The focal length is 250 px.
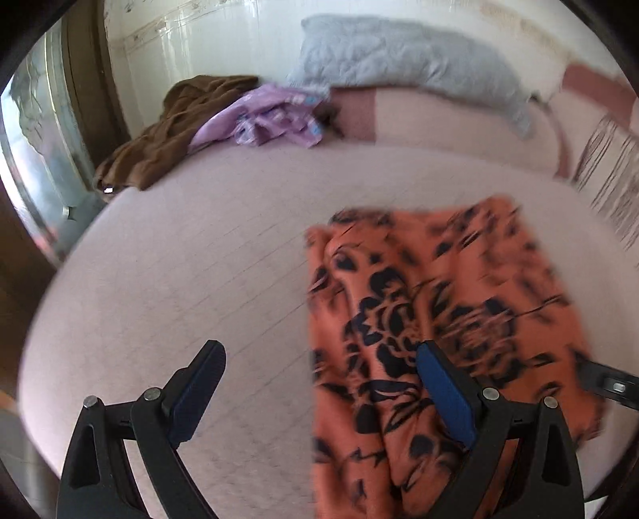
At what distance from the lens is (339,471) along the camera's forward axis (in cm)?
10.6

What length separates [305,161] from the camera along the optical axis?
419mm

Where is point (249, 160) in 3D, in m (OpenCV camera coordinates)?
(-0.136, -0.222, 0.429)

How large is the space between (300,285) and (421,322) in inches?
4.72

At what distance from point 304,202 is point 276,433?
0.928 ft

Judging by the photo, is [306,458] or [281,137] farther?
[281,137]

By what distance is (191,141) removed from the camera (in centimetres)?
44.1

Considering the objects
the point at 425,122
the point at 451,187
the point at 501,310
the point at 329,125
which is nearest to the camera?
the point at 501,310

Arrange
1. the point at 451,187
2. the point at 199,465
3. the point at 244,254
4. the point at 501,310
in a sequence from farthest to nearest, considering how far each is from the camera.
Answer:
the point at 451,187, the point at 244,254, the point at 501,310, the point at 199,465

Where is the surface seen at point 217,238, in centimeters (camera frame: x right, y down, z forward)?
(-12.9, -4.6, 29.1)

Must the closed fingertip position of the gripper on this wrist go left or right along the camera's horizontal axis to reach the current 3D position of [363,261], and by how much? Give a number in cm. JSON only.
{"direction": "right", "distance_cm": 3.4}

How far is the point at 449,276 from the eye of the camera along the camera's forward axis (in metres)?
0.179

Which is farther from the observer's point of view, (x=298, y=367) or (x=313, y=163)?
(x=313, y=163)

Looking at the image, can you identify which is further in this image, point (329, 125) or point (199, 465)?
point (329, 125)

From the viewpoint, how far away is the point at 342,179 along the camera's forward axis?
1.225 feet

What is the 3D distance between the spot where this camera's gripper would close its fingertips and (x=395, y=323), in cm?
5.5

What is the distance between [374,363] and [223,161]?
472mm

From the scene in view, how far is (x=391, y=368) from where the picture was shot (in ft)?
0.444

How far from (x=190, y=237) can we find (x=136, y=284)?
98 millimetres

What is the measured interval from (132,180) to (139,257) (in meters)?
0.291

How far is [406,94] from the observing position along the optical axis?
16.99 inches

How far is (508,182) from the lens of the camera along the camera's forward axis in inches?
16.29

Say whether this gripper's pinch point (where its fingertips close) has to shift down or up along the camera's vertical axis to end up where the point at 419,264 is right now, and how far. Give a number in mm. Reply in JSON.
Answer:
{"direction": "up", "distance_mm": 43}

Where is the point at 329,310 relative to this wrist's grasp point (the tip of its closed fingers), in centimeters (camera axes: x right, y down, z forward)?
(0.8, -0.8, 5.4)

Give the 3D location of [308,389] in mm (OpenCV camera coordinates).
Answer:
(-8, 84, 167)

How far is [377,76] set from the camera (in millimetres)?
384

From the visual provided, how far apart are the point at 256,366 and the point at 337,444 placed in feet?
0.293
